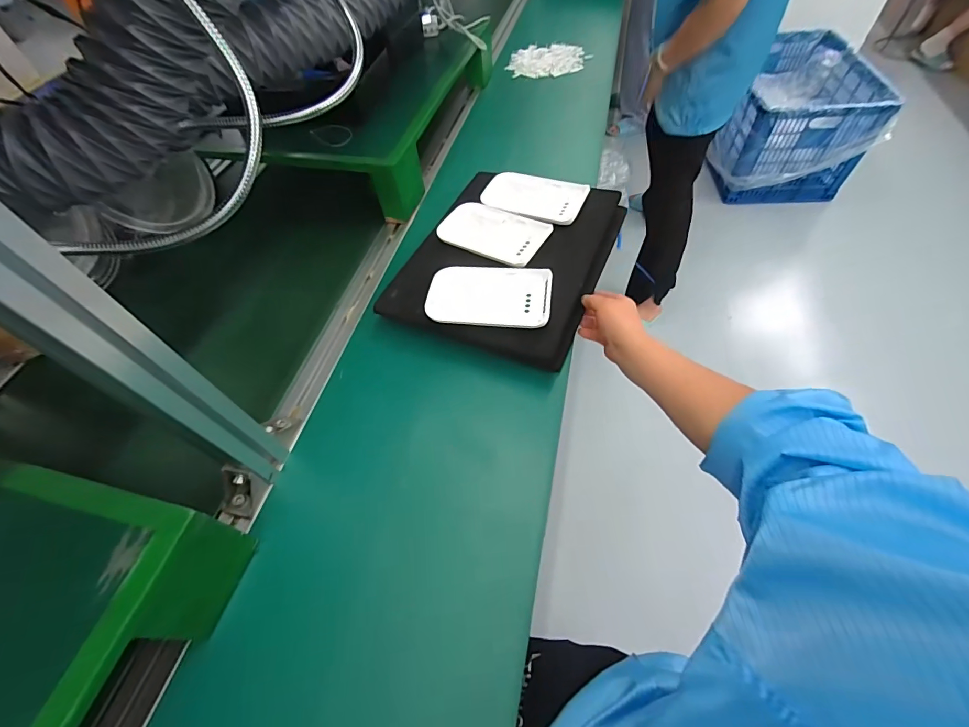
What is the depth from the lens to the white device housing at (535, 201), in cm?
64.0
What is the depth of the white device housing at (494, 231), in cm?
60.0
